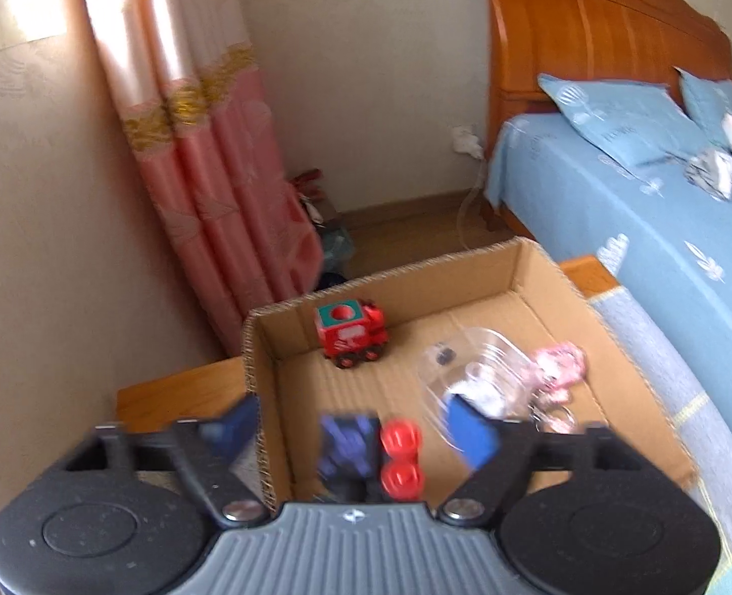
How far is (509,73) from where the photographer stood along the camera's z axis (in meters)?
0.912

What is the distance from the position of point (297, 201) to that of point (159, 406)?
0.849 metres

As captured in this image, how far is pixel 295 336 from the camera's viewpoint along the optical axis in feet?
0.985

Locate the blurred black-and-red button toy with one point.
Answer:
(371, 456)

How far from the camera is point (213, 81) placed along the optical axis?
17.82 inches

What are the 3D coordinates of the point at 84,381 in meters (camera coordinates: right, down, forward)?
(-0.264, 0.077, 0.274)

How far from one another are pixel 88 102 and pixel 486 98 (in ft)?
3.956

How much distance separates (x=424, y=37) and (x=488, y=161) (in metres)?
0.473

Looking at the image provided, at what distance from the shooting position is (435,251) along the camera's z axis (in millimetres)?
1244

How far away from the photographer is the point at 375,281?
0.290 meters

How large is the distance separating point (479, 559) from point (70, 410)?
13.33 inches

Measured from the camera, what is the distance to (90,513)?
4.6cm

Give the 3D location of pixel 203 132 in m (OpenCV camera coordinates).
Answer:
(-0.206, -0.214, 0.419)

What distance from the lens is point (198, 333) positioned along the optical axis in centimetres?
62.5

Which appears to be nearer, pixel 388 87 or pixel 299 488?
pixel 299 488

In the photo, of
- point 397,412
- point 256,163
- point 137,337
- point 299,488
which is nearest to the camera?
point 299,488

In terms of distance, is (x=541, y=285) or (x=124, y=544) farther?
(x=541, y=285)

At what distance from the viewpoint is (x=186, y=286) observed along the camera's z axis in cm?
61.6
